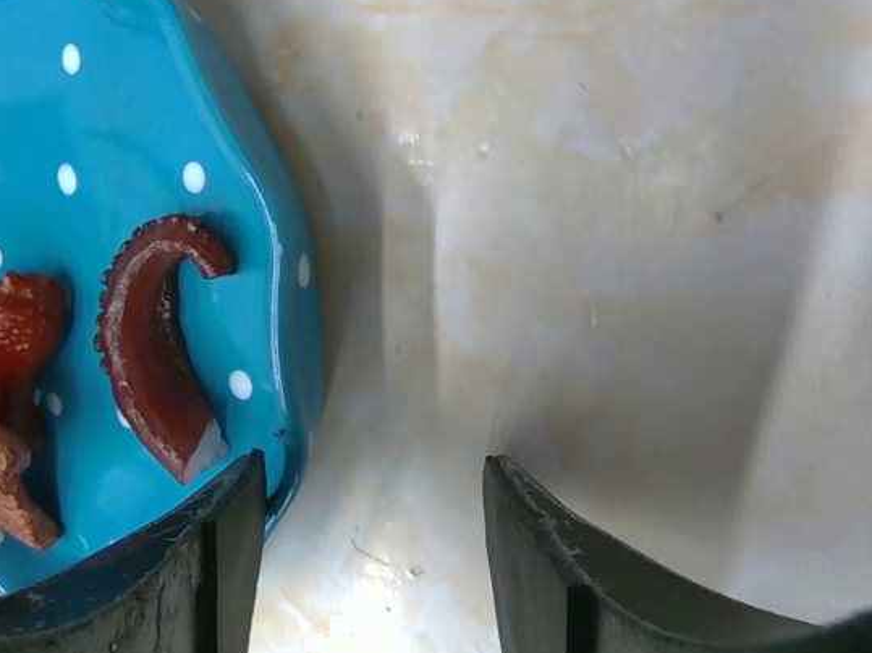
Only counting the approach direction, the blue plate at (44, 120) is forward of the fingertip plane by 3.5 in.
The lateral move that lines the hand up with the blue plate at (44, 120) is 3.5 in to the left.
